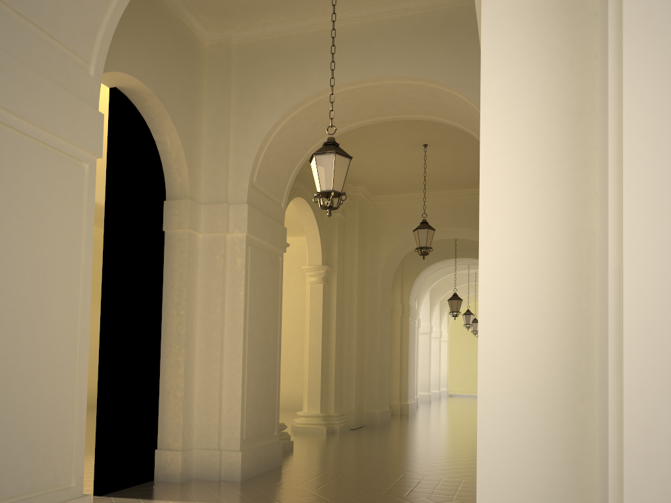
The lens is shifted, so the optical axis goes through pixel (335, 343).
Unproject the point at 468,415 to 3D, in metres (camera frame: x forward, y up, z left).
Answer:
(21.26, -2.69, -4.92)

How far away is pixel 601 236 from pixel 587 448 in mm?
988

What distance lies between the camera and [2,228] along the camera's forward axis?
14.5ft

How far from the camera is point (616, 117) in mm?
2410

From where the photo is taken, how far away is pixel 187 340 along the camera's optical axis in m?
8.16

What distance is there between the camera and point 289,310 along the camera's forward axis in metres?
22.1

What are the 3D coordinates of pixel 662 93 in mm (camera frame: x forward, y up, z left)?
(2327, 1010, -1327)

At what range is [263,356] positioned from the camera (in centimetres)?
893

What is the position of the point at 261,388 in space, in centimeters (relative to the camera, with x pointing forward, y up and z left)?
(887, -71, 115)

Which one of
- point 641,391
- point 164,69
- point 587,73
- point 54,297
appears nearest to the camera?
point 641,391

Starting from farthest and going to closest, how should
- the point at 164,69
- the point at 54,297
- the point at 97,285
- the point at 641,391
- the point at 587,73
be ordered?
the point at 97,285 > the point at 164,69 > the point at 54,297 > the point at 587,73 > the point at 641,391

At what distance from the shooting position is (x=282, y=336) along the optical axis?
72.8 ft

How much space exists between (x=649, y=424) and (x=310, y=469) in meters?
7.31

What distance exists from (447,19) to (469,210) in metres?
8.51

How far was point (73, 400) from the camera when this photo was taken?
5133mm

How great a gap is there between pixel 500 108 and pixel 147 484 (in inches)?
266

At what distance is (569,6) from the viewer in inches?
112

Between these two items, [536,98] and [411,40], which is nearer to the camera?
[536,98]

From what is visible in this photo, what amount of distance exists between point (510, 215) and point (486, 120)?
0.51m

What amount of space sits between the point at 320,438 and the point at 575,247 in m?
11.0

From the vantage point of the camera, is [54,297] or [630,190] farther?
[54,297]

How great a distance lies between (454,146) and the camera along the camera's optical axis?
12677 millimetres

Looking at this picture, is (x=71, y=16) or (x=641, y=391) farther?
(x=71, y=16)
